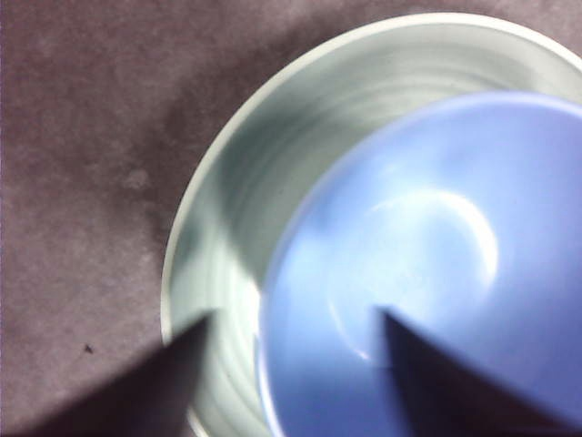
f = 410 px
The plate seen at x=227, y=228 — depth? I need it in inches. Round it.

about 6 in

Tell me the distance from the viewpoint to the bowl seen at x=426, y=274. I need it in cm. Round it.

about 18 cm

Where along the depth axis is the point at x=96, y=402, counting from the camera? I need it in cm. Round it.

about 8 cm

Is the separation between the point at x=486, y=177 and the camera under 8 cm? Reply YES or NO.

NO

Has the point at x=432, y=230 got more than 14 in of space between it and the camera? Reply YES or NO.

NO

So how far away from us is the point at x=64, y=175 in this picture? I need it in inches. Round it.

about 6 in

